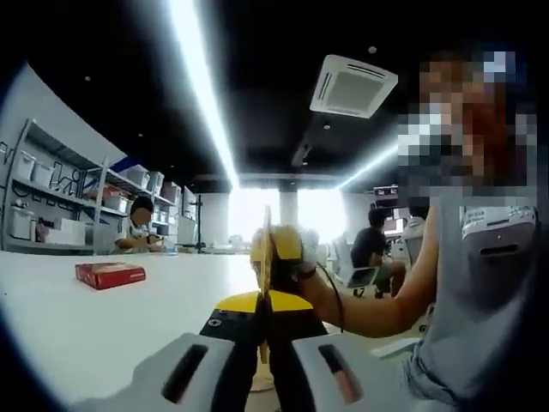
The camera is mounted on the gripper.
The depth at pixel 396,304 is 23 centimetres.
Between pixel 160,224 and pixel 236,89, the more distant from the lens is pixel 160,224.
In this photo, of pixel 282,197 and pixel 358,145, the more distant one is pixel 282,197.
From the viewpoint of this photo, pixel 180,260 is 122 centimetres away.
From the viewpoint of this photo, pixel 348,235 is 461 centimetres away.
